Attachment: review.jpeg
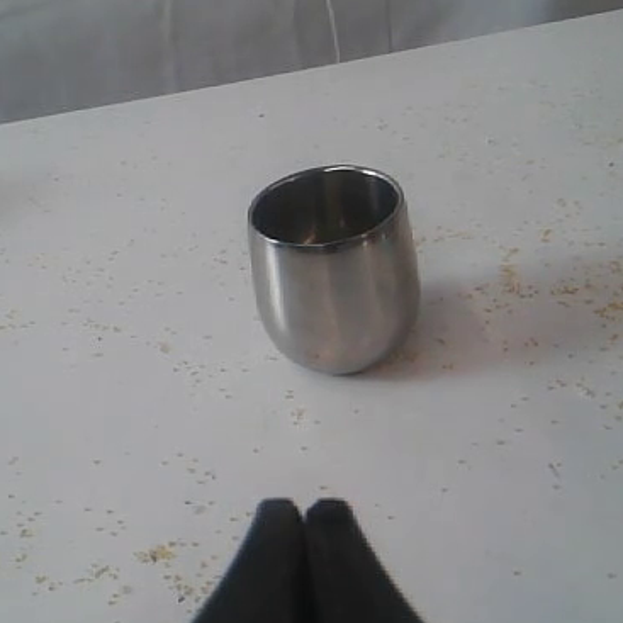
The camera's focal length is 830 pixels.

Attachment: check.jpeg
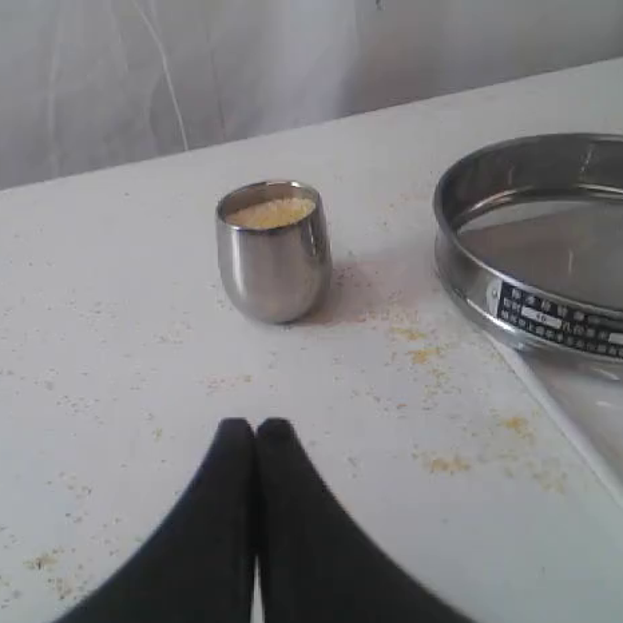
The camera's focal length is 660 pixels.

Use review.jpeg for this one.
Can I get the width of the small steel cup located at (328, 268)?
roughly 70 mm

